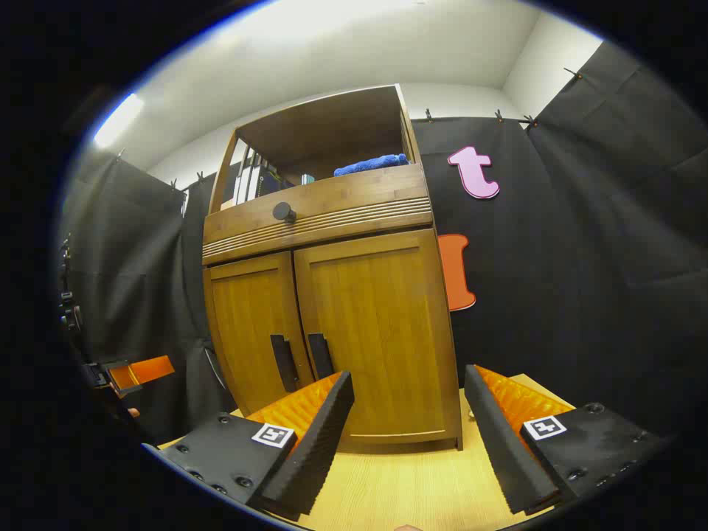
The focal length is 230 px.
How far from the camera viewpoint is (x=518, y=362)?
2.123ft

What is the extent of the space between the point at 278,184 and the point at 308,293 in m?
0.409

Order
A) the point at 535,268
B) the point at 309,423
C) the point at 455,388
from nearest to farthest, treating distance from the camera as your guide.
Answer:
the point at 309,423, the point at 455,388, the point at 535,268

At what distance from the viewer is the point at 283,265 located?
1.419 feet

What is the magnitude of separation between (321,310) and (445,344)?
0.237m

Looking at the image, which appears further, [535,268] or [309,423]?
[535,268]

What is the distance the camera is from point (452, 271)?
774 mm

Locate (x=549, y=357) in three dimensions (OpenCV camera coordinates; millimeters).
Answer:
(816, 442, 587)

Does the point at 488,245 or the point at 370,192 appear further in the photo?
the point at 488,245

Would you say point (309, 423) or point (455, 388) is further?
point (455, 388)

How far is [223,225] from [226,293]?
19.2cm

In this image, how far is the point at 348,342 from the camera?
0.397 m

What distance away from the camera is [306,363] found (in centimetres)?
41.1

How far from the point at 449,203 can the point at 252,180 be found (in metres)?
0.708

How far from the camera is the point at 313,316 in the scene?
41.6 cm

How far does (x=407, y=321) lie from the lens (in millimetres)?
372

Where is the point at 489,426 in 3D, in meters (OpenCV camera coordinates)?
(0.059, 0.088, 0.062)

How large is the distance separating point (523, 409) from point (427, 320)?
31.0 cm

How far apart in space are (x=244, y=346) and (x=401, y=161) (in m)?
0.591

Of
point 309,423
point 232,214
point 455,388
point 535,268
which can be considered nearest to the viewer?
point 309,423

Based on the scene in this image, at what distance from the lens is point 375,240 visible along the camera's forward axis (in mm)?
392

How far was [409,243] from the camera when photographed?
0.377 m

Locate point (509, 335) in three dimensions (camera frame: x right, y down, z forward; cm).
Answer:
(60.0, 31.2, 67.9)
